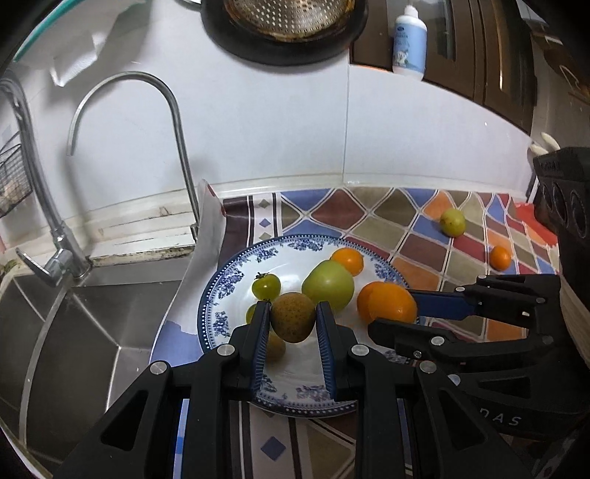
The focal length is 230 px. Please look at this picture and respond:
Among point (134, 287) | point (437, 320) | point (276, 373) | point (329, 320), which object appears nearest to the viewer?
point (329, 320)

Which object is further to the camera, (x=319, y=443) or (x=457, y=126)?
(x=457, y=126)

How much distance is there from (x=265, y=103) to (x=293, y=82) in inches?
1.99

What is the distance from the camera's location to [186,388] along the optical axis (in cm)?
6.2

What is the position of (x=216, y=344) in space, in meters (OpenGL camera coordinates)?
(-0.065, -0.080, -0.176)

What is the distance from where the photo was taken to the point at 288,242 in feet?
0.943

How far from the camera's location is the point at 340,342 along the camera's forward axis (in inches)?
3.24

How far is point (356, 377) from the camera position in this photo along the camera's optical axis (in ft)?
0.219

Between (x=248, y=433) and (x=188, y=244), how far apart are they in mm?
268

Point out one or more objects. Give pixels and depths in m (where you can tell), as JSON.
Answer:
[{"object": "bottle", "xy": [409, 41]}, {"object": "speckled brown fruit", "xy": [293, 321], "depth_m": 0.109}]

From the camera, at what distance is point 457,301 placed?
0.366ft

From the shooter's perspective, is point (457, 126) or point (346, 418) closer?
point (346, 418)

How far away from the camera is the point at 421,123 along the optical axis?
0.995ft

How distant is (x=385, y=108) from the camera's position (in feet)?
0.936

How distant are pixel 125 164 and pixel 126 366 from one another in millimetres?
392

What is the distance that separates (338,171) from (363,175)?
45mm

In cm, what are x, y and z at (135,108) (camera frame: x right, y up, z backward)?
(-23.2, 21.0, -22.5)

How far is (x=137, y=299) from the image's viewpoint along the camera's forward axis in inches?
9.92
